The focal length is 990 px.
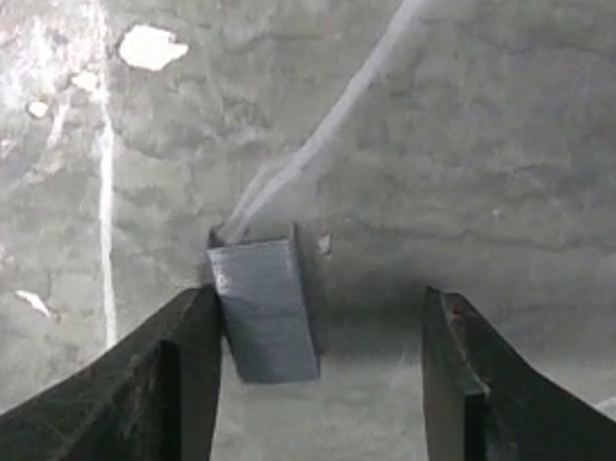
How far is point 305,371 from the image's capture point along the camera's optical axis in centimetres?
15.7

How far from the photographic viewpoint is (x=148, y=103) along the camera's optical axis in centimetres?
13.6

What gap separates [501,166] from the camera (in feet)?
0.456

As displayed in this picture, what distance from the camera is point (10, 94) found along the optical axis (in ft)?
0.446

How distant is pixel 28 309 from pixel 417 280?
60mm

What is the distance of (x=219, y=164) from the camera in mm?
140

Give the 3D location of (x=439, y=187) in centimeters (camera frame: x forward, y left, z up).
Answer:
(14.1, -1.9, 0.6)

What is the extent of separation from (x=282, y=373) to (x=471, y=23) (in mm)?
63

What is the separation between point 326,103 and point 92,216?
3.9 centimetres

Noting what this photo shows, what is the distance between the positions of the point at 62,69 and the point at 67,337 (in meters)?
0.045

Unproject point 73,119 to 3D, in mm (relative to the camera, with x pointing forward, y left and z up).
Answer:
(138, 32, 16)

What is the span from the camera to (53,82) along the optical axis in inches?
5.31

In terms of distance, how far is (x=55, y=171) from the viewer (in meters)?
0.142

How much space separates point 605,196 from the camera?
0.462 ft

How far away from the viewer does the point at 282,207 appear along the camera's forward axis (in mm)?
144

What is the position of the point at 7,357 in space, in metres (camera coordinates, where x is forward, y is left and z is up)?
(0.160, 0.047, -0.020)

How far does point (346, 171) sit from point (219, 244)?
23 millimetres
